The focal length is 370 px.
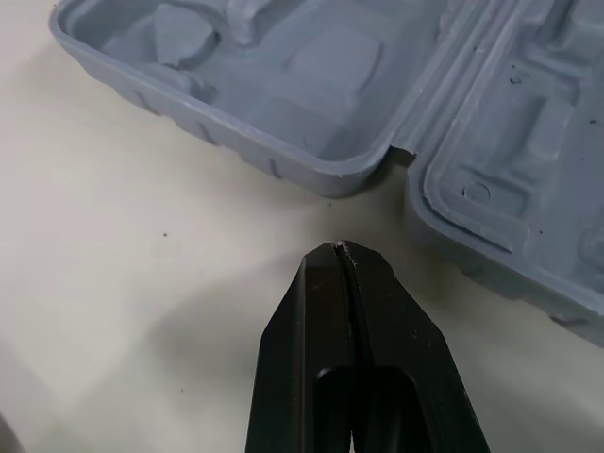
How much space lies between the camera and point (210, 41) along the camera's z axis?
0.456 feet

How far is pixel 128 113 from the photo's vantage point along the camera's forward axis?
0.426ft

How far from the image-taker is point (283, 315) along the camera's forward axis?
0.070m

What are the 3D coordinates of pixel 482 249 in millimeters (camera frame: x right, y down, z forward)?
(45, 6, 91)

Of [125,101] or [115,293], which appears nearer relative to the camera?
[115,293]

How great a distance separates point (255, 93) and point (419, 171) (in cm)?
6.5

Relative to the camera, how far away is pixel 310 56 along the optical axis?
0.137 m

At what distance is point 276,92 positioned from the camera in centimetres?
13.0

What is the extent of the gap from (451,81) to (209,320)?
10.2 cm

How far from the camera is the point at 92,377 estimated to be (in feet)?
0.316

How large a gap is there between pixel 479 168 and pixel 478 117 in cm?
1.9

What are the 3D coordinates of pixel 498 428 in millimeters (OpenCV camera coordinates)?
(48, 49, 87)

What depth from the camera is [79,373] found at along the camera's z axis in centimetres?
9.7

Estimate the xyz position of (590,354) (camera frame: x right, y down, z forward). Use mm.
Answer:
(74, 33, 93)

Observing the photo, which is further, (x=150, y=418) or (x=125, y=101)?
(x=125, y=101)

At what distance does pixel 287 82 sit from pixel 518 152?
0.262ft

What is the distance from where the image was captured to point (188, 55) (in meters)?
0.136

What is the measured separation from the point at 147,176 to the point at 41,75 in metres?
0.066

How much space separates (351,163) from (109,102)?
9.3cm

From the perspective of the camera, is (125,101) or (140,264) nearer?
(140,264)

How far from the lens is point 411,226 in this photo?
0.102 meters
